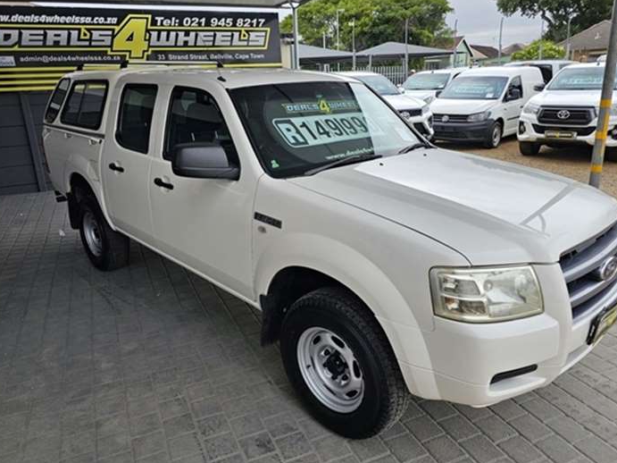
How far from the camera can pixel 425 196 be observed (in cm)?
251

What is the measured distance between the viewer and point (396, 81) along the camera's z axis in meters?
28.7

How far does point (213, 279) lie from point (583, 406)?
2409 mm

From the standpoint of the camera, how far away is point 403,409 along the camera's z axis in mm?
2399

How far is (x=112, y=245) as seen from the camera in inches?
189

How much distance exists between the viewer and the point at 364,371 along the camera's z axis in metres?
2.37

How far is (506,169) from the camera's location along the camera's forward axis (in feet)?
10.4

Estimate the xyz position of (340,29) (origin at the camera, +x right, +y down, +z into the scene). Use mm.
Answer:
(3716, -23326, 57368)

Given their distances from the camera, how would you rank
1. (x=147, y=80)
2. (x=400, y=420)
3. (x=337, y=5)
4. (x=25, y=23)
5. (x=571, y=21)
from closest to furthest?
(x=400, y=420) < (x=147, y=80) < (x=25, y=23) < (x=571, y=21) < (x=337, y=5)

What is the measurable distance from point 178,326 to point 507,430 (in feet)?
8.07

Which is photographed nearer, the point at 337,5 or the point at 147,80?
the point at 147,80

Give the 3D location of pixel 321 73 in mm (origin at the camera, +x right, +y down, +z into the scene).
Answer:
(104, -1218, 3844)

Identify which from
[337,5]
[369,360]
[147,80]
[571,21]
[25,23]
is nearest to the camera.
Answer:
[369,360]

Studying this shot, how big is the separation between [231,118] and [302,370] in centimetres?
156

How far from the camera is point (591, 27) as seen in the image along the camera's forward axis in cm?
4184

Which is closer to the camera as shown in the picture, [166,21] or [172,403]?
[172,403]

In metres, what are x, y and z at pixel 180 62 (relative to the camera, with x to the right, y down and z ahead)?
(-2.47, -3.27, 9.66)

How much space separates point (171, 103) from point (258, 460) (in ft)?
8.04

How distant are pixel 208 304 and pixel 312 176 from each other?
1.95m

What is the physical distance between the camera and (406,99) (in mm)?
12463

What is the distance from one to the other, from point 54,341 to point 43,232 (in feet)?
10.8

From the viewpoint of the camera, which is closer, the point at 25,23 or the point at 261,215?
the point at 261,215

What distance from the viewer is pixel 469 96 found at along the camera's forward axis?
1214cm
